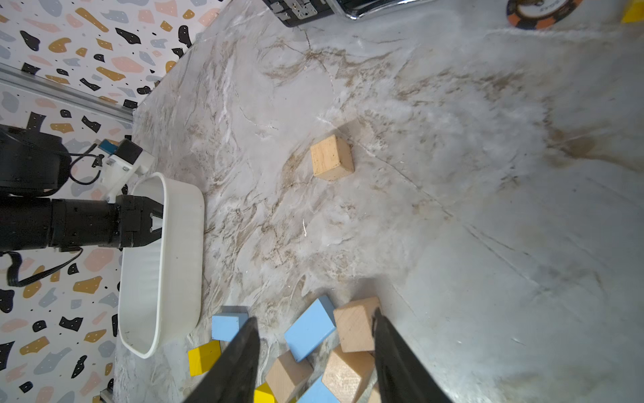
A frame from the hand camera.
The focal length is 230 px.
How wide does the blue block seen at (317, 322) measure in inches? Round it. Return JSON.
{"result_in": 1}
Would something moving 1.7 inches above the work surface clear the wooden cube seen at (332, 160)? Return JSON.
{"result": true}
